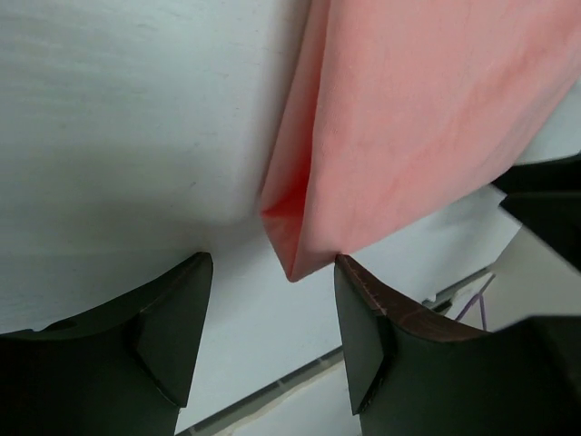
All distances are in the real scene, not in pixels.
Input: I'd like to know the distance between the spot at (501, 272) and the spot at (91, 325).
Output: About 79.9 cm.
Input: How much more depth does the spot at (501, 272) have than the spot at (123, 187)?
Output: That's about 60.4 cm.
Input: Can you tell how far the spot at (379, 362) is from the camera?
Output: Maybe 7.5 cm.
Input: Out of the spot at (251, 300) and the spot at (75, 296), which one is the farther away?
Output: That's the spot at (251, 300).
Input: Give the depth of the spot at (91, 325) relative to the camera.
Output: About 7.4 cm from the camera.
